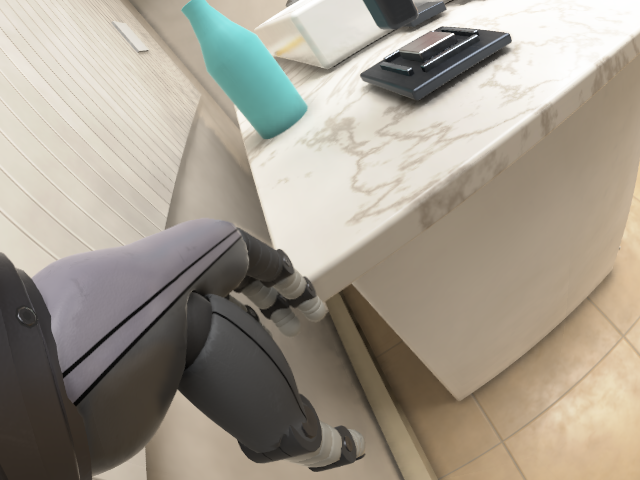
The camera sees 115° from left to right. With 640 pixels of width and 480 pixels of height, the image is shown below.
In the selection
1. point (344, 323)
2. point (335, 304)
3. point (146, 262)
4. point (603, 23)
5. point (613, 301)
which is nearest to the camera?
point (146, 262)

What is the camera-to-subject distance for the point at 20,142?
0.259m

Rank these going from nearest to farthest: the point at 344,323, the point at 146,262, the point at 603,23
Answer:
the point at 146,262, the point at 603,23, the point at 344,323

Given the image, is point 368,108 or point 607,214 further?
point 607,214

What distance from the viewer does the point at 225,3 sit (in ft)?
5.873

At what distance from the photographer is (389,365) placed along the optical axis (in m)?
1.051

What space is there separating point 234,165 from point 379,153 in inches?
50.34

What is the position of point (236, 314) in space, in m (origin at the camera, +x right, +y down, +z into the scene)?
(-0.021, 0.019, 0.078)

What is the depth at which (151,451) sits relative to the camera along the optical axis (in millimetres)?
243

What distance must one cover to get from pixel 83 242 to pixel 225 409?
34.8cm

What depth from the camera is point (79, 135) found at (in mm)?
393

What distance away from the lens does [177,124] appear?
0.912 m

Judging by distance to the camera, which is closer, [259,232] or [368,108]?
[368,108]

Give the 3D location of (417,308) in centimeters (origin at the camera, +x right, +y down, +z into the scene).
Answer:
(13.8, 9.7, 43.0)

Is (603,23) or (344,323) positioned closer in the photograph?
(603,23)

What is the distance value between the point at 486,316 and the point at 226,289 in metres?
0.563

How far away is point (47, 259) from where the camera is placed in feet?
0.785

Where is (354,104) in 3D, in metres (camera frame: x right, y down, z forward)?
(0.045, -0.175, 0.385)

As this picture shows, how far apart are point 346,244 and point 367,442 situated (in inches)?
28.56

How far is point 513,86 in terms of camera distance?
0.793 ft

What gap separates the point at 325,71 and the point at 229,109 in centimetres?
199.9

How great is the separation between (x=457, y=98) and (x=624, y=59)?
0.231 meters

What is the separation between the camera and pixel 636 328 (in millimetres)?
608
